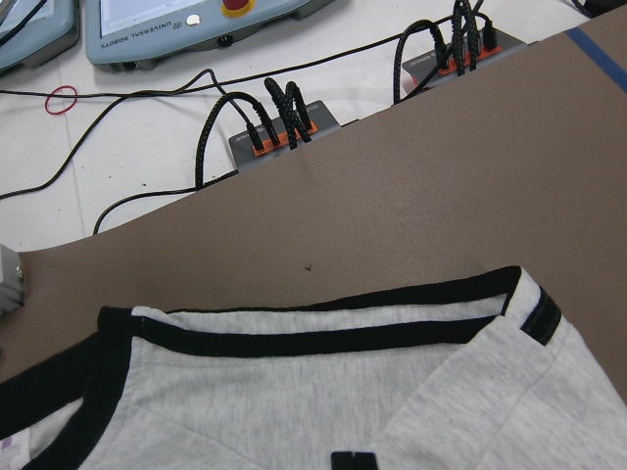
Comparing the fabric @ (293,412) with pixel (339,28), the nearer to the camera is the fabric @ (293,412).
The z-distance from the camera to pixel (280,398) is 21 centimeters.
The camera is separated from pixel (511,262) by 23 centimeters.
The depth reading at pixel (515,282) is 21 centimeters.
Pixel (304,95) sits 45 centimeters from the camera.
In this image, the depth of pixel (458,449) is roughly 18 centimeters.
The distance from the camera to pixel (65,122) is 49 centimeters.
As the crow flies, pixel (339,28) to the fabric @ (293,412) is 41 centimeters.
